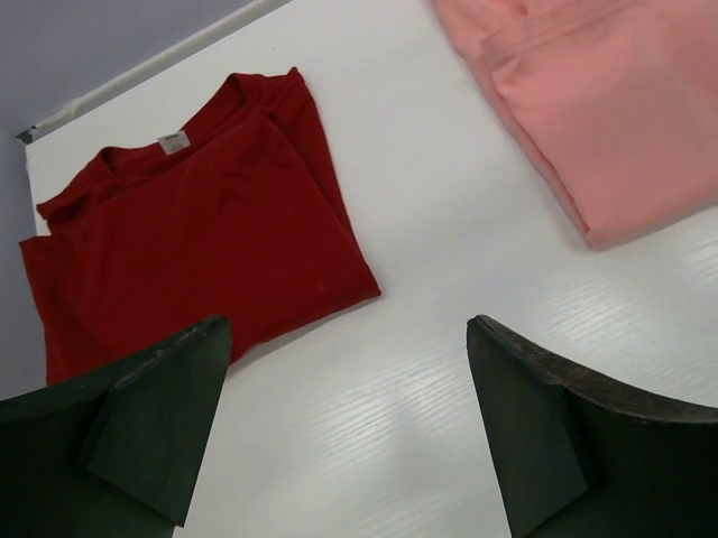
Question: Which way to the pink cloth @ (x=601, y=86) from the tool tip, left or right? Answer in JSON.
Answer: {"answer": "right"}

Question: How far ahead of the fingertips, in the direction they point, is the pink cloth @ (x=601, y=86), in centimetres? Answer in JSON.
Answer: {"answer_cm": 24.5}

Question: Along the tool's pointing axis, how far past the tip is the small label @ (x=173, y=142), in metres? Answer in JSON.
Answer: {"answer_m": 0.279}

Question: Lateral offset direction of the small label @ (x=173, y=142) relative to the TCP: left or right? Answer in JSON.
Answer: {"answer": "left"}

